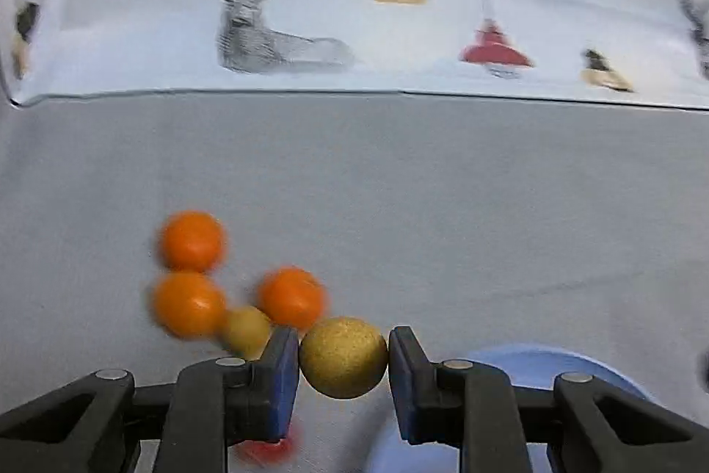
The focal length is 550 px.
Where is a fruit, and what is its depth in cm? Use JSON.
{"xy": [185, 301], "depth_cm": 28.0}
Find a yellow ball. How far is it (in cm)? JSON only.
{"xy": [344, 351], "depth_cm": 13.3}
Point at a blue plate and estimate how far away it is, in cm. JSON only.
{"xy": [397, 463], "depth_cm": 25.0}
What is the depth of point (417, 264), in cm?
35.8
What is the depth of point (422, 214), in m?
0.388
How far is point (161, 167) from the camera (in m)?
0.375
